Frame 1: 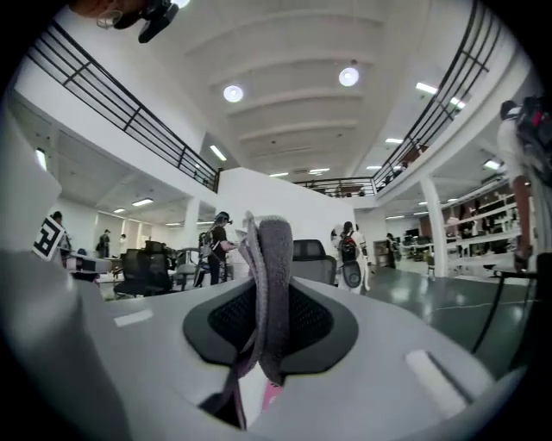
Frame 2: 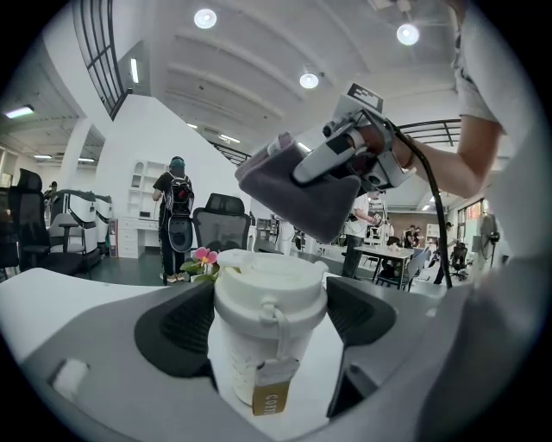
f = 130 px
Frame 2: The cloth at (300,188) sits 0.14 metres from the camera.
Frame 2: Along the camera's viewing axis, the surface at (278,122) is 5.85 metres out.
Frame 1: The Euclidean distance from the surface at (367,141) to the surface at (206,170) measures 6.73 metres.
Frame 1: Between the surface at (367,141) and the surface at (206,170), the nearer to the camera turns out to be the surface at (206,170).
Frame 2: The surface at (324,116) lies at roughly 4.34 metres from the camera.
